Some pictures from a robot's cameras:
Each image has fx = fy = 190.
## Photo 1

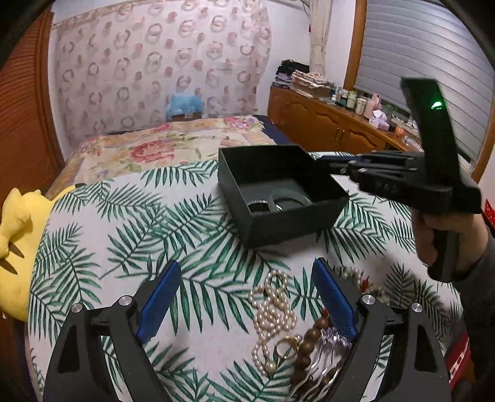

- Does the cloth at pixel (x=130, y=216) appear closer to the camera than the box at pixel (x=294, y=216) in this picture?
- no
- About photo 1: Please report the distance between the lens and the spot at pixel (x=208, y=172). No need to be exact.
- 30 cm
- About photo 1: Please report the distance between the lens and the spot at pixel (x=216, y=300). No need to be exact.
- 16 cm
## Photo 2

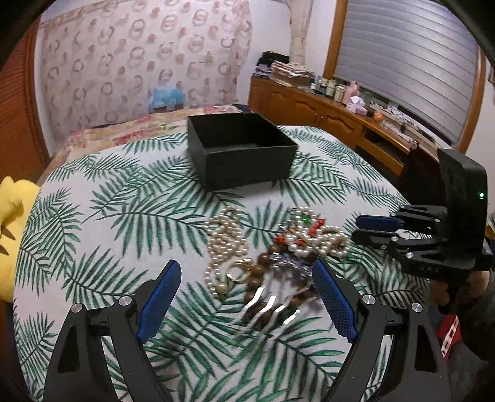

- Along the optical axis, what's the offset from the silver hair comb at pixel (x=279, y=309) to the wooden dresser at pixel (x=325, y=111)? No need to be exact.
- 111 cm
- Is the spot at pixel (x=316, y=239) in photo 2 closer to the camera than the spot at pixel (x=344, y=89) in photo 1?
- yes
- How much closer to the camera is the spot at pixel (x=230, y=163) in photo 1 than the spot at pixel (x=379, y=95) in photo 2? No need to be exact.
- 89 cm
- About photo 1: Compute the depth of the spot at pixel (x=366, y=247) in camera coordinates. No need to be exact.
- 22 cm
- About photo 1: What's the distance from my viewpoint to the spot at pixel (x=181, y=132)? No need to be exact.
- 112 cm
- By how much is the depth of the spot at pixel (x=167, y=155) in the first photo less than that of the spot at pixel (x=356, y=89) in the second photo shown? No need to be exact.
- 22 cm
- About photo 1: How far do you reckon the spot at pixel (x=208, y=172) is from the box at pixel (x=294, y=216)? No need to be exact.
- 17 cm
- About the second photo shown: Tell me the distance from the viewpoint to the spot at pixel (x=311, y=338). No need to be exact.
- 13 cm
